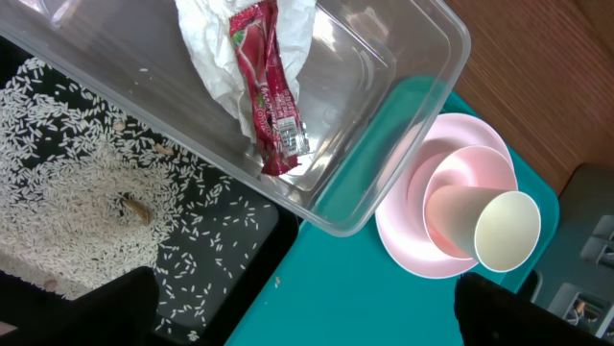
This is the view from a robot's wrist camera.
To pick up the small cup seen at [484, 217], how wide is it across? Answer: 0.066 m
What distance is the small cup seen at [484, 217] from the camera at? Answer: 0.269 m
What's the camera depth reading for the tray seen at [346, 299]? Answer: 0.348 m
